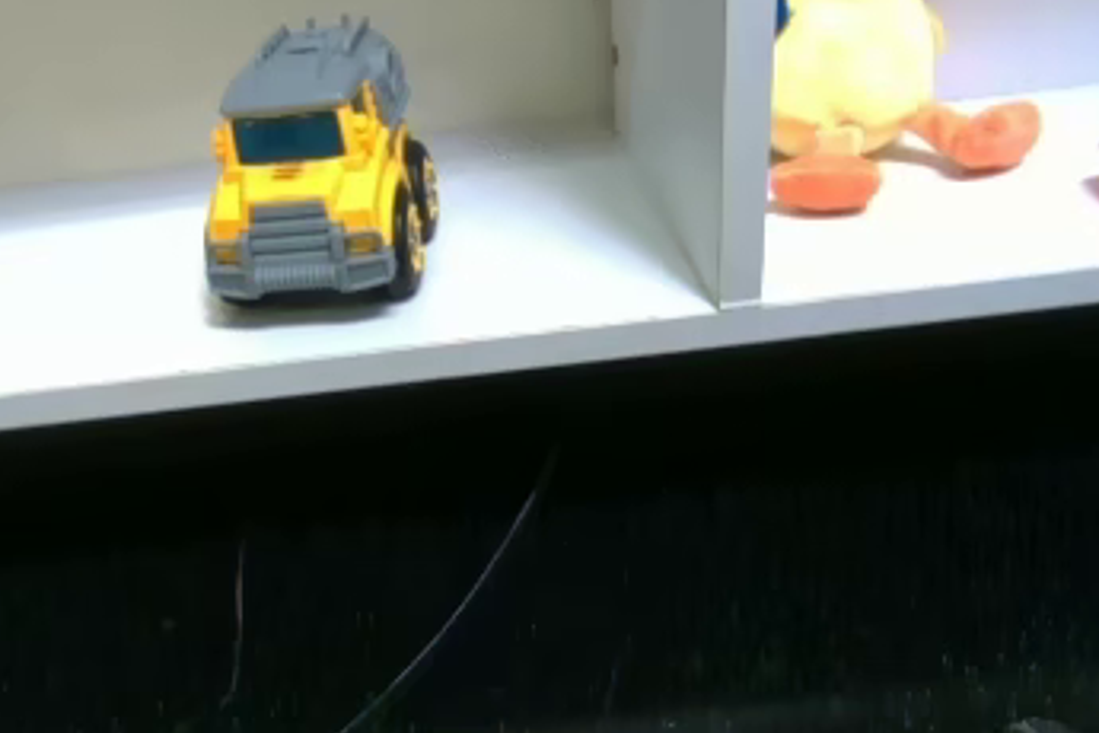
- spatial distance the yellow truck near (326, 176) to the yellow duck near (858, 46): 7 inches
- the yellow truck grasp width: 3 inches
